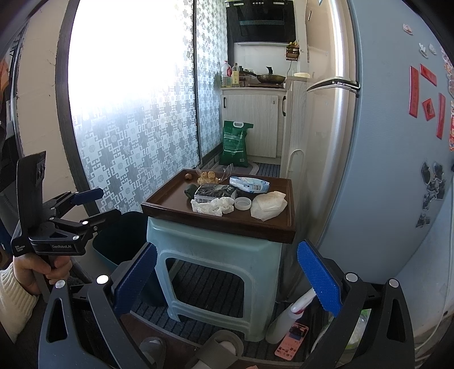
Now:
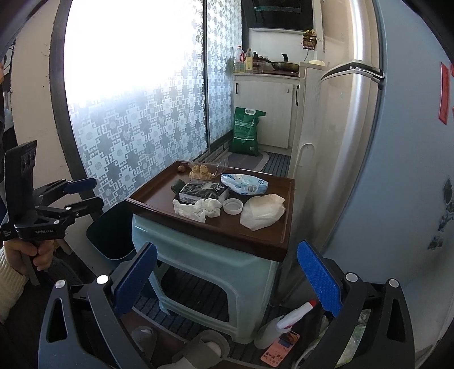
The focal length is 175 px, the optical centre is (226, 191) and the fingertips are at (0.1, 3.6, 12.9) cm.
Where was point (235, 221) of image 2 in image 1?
[247, 214]
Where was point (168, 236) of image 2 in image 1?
[187, 233]
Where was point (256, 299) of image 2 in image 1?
[269, 285]
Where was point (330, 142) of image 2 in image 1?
[317, 148]
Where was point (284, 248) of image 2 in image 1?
[293, 230]
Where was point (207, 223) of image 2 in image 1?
[225, 216]
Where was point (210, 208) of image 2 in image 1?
[225, 204]
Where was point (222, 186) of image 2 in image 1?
[231, 187]
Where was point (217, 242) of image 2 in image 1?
[233, 232]
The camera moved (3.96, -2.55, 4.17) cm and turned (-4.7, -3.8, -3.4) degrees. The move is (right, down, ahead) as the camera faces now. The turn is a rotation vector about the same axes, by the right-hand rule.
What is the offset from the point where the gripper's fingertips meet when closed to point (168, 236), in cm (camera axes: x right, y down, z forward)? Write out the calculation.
Same point in image 1: (187, 233)
Lens distortion: too large to triangulate
Estimated depth ≈ 24.7 cm
Right of the camera ≈ -8.8 cm
Down from the camera ≈ 6.7 cm
Offset = (right, down, depth) - fingertips = (-8.8, 6.7, 24.7) - (0.1, 3.6, 12.9) = (-8.9, 3.1, 11.8) cm
Between the fingers? no
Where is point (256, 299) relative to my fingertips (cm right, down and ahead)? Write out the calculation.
Same point in image 1: (269, 285)
Lens distortion: too large to triangulate
Estimated depth ≈ 25.1 cm
Right of the camera ≈ 5.0 cm
Down from the camera ≈ 18.2 cm
Offset = (right, down, depth) - fingertips = (5.0, 18.2, 25.1) - (0.1, 3.6, 12.9) = (4.9, 14.6, 12.2) cm
Between the fingers? no
